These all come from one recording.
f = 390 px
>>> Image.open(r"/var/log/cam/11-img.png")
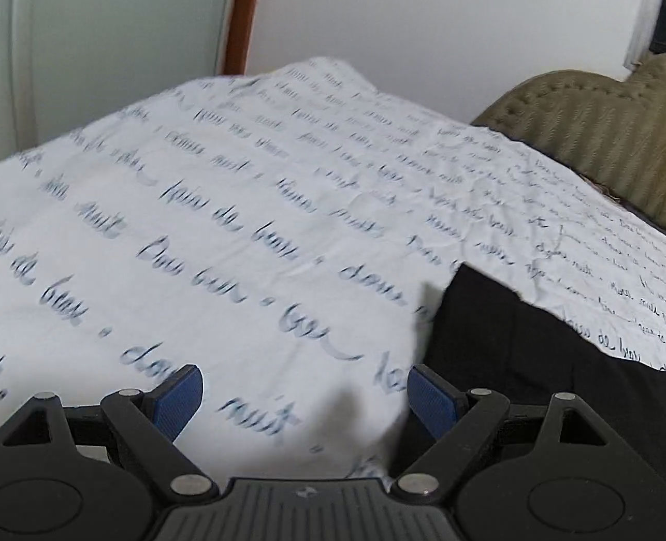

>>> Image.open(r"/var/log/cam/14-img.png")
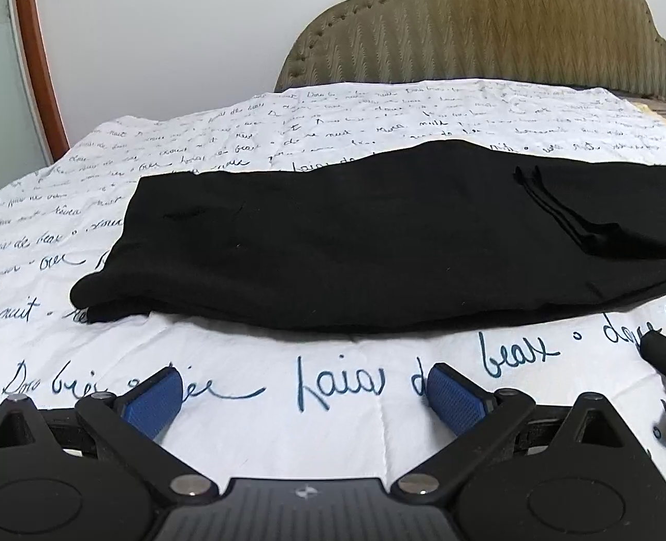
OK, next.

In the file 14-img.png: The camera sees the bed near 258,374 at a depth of 15 centimeters.
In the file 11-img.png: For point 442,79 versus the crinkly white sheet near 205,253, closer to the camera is the crinkly white sheet near 205,253.
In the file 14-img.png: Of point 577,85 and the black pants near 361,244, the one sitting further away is point 577,85.
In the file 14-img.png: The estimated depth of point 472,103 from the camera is 61 centimeters.
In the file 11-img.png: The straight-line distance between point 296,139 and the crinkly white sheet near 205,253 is 23 centimeters.
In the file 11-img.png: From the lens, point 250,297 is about 23 centimeters away.
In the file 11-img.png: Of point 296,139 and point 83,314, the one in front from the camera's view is point 83,314.
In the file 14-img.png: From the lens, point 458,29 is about 106 centimeters away.
